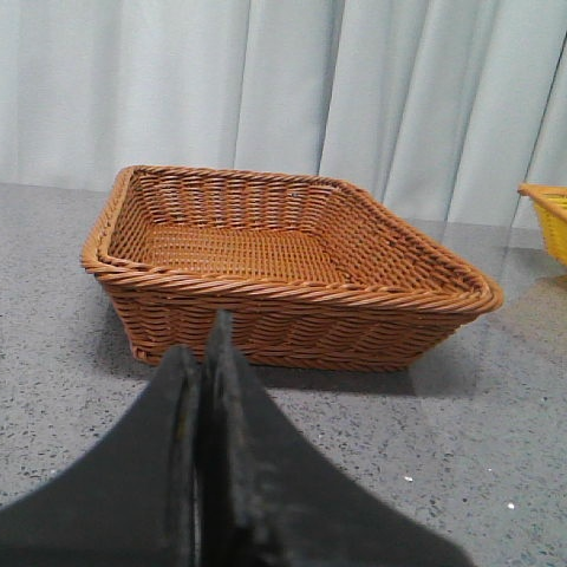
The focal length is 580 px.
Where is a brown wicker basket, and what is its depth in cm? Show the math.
Pixel: (302, 312)
Opposite edges: (81, 261), (490, 277)
Apparent size = √((490 − 81)² + (277 − 261)²) = 409 px
Actual size ≈ 24.0 cm
Depth = focal length × actual size / apparent size = 580 × 24.0 / 409 = 34.0 cm
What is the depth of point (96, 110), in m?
0.760
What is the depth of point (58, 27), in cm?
72.0
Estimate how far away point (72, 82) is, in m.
0.745
